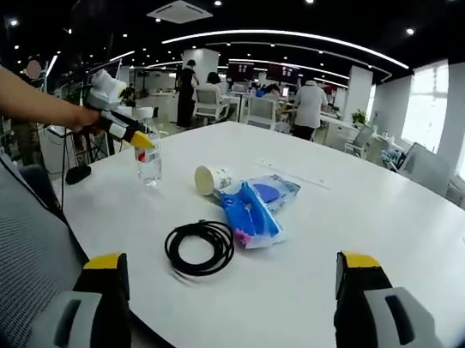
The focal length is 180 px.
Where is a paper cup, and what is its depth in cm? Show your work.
Pixel: (211, 178)
Opposite edges: (195, 180), (232, 180)
Apparent span = 232 - 195 = 37 px
Real span ≈ 9.1 cm
Depth = focal length · real span / apparent span = 180 · 9.1 / 37 = 44.3 cm
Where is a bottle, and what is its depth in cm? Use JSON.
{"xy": [150, 164], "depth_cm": 36.6}
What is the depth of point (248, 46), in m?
4.99
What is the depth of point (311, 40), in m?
3.67
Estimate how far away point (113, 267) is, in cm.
7.2
